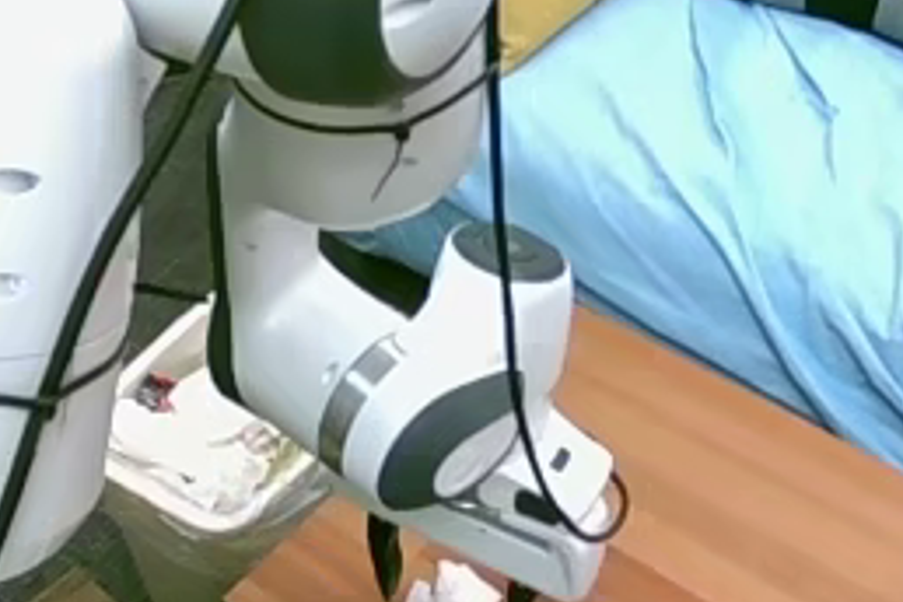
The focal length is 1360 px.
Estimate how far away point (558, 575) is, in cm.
90.8
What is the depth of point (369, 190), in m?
0.58
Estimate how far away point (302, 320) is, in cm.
77.5
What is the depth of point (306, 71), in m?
0.41
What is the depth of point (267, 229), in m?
0.71
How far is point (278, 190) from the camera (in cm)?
63.1
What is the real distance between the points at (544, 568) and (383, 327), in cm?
23.3
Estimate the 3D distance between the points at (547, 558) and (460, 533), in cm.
6.5
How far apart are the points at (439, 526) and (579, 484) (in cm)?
12.0
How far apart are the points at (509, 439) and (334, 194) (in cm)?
24.1
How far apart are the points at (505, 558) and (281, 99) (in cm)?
45.1
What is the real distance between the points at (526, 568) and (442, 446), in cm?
21.1
